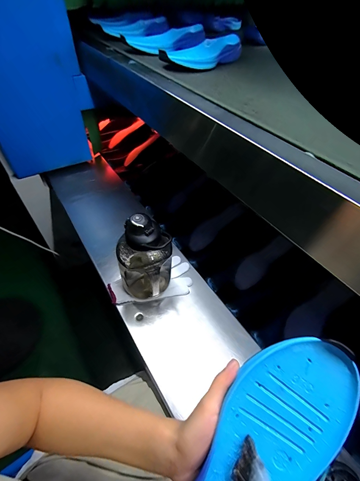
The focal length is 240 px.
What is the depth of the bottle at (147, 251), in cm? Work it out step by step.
Edges: (142, 213), (142, 300)
Real size ≈ 20.3 cm
Size in pixels = 300 − 213 = 87 px
Distance from the camera = focal length × real size ÷ size in pixels = 240 × 20.3 ÷ 87 = 56.0 cm
